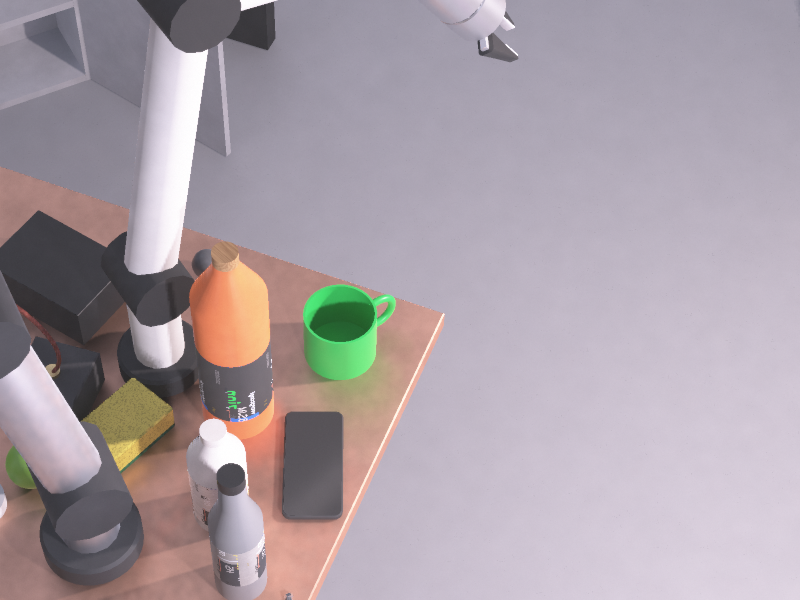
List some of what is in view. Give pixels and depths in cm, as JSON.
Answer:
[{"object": "sponge", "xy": [132, 421], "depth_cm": 197.9}, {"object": "mug", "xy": [342, 330], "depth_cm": 211.2}]

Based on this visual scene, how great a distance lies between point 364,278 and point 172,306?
1238 mm

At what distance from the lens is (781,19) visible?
3611mm

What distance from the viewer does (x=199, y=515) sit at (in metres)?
1.918

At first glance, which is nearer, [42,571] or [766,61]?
[42,571]

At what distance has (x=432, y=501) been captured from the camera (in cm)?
285.8

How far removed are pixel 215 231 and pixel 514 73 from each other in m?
0.747

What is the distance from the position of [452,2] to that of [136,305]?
498 millimetres

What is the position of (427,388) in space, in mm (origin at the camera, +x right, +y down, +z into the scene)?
(50, 161, 2999)

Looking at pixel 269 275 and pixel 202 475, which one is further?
pixel 269 275

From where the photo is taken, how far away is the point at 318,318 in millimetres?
2098

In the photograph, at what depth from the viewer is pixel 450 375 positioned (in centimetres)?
301.8

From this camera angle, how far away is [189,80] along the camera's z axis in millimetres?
1687

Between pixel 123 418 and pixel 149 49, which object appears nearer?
pixel 149 49

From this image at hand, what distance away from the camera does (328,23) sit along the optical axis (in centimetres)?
356.1

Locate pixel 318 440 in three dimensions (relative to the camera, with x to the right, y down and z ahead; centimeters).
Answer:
(-9.9, 17.1, 200.7)

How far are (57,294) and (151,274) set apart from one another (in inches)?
8.89

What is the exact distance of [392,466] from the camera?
2.898m
